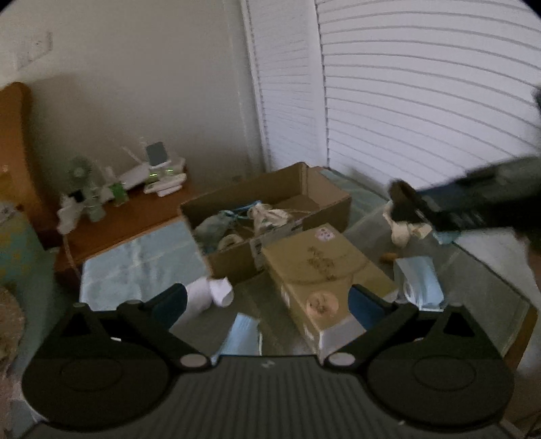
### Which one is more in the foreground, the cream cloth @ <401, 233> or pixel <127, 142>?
cream cloth @ <401, 233>

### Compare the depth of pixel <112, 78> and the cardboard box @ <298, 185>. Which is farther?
pixel <112, 78>

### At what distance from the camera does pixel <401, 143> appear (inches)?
14.7

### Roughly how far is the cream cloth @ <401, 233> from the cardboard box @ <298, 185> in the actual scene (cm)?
21.3

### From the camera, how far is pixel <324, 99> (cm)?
50.3

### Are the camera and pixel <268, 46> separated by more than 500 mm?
yes

